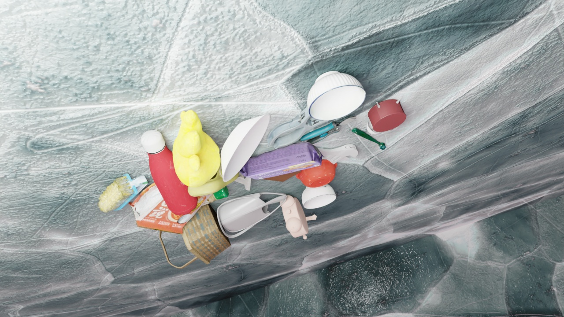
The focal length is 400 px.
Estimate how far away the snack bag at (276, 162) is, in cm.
100.2
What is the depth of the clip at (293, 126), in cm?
93.1
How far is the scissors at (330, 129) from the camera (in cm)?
100.9
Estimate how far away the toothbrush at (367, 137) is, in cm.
111.5
